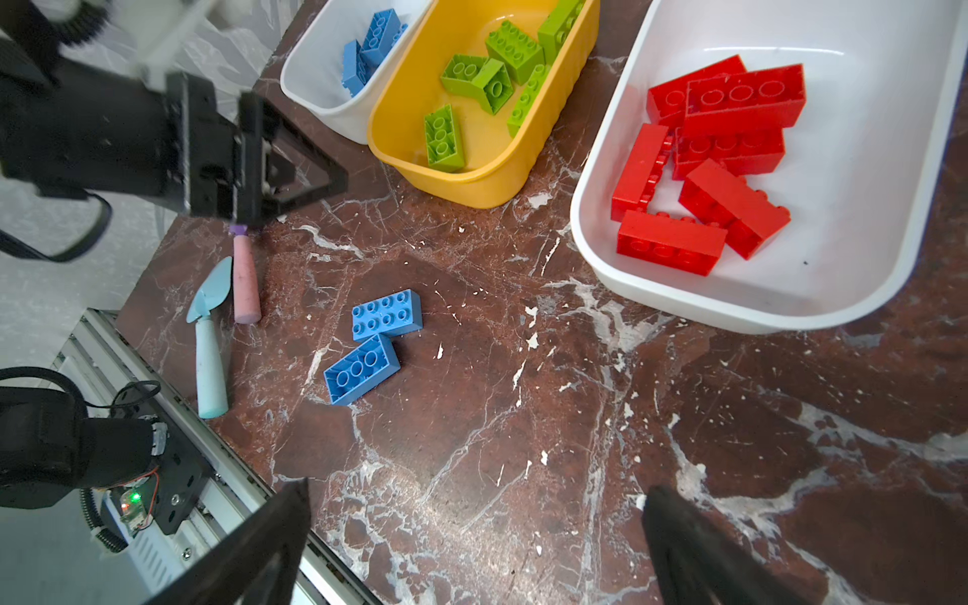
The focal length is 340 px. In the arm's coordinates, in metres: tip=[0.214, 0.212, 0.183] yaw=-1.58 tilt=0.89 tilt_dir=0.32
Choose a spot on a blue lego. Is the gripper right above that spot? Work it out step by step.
Blue lego: pixel (371, 364)
Going straight down, the gripper lands at: (557, 461)
Gap right in the picture ≈ -0.154 m
Gap up in the picture ≈ 0.075 m
Picture right, in the arm's axes = (cos(yaw), sin(yaw)) = (cos(-1.58), sin(-1.58)) = (-0.009, -1.000)
Picture up, in the arm's axes = (-sin(yaw), cos(yaw)) = (1.000, -0.009)
Move = gap right * picture right + gap up * picture up = -0.154 * (-0.009, -1.000) + 0.075 * (1.000, -0.009) = (0.076, 0.153) m
Goal = tip + move = (0.214, 0.212) + (0.076, 0.153) = (0.290, 0.365) m
Length of the move = sqrt(0.076^2 + 0.153^2) = 0.171 m
Lined up (within 0.02 m)? 0.171 >= 0.02, so no
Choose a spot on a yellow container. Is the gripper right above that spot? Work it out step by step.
Yellow container: pixel (459, 23)
Going straight down, the gripper lands at: (557, 461)
Gap right in the picture ≈ -0.060 m
Gap up in the picture ≈ 0.410 m
Picture right, in the arm's axes = (cos(yaw), sin(yaw)) = (cos(-1.58), sin(-1.58)) = (-0.009, -1.000)
Picture up, in the arm's axes = (-sin(yaw), cos(yaw)) = (1.000, -0.009)
Move = gap right * picture right + gap up * picture up = -0.060 * (-0.009, -1.000) + 0.410 * (1.000, -0.009) = (0.411, 0.056) m
Goal = tip + move = (0.214, 0.212) + (0.411, 0.056) = (0.625, 0.268) m
Length of the move = sqrt(0.411^2 + 0.056^2) = 0.415 m
Lined up (within 0.02 m)? 0.415 >= 0.02, so no
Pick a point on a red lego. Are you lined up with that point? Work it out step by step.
Red lego: pixel (680, 244)
Going straight down, the gripper lands at: (557, 461)
Gap right in the picture ≈ 0.099 m
Gap up in the picture ≈ 0.128 m
Picture right, in the arm's axes = (cos(yaw), sin(yaw)) = (cos(-1.58), sin(-1.58)) = (-0.009, -1.000)
Picture up, in the arm's axes = (-sin(yaw), cos(yaw)) = (1.000, -0.009)
Move = gap right * picture right + gap up * picture up = 0.099 * (-0.009, -1.000) + 0.128 * (1.000, -0.009) = (0.127, -0.100) m
Goal = tip + move = (0.214, 0.212) + (0.127, -0.100) = (0.341, 0.112) m
Length of the move = sqrt(0.127^2 + (-0.100)^2) = 0.162 m
Lined up (within 0.02 m)? 0.162 >= 0.02, so no
